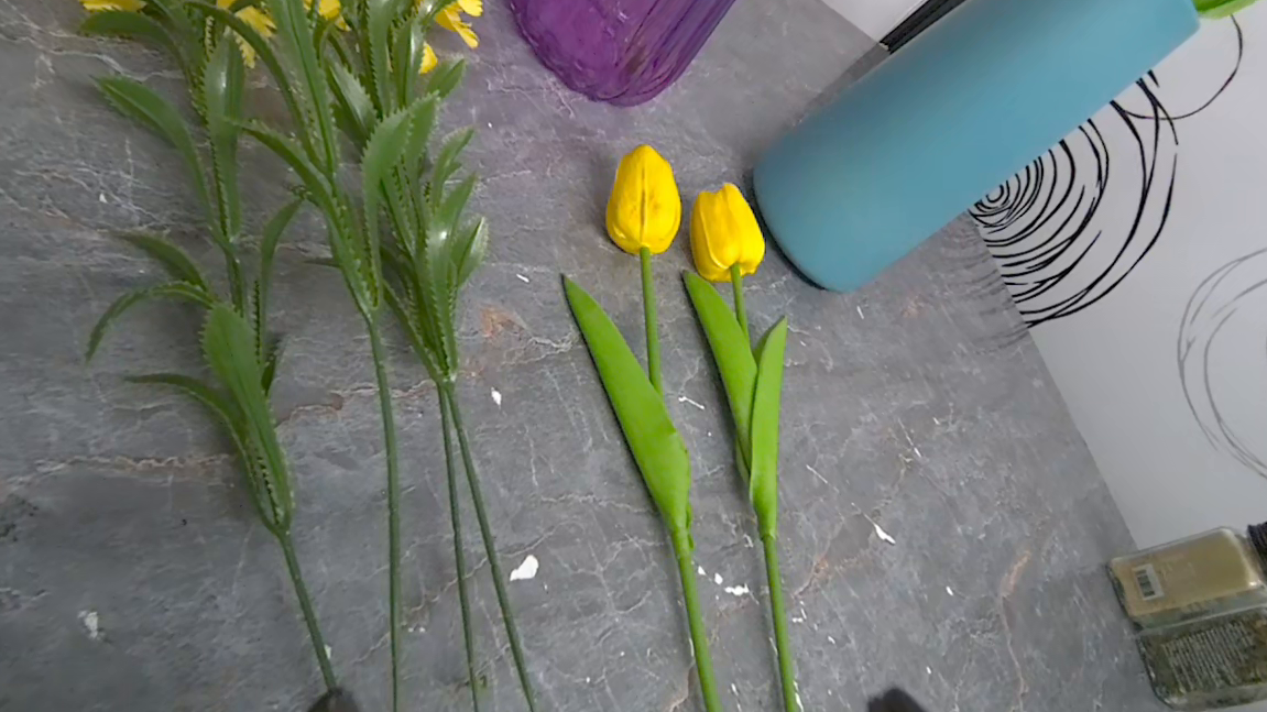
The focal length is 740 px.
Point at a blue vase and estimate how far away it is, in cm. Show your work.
Position in the image: (1077, 23)
Endpoints: (921, 34), (1020, 168)
Size in the image = √((1020 − 921)² + (168 − 34)²) = 167 px
Physical size ≈ 8.3 cm
Depth = focal length × physical size / size in the image = 740 × 8.3 / 167 = 36.8 cm
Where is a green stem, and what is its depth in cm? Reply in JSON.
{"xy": [702, 647], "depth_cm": 25.4}
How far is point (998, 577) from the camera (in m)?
0.436
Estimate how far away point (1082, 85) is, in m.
0.352
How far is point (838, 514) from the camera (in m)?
0.358
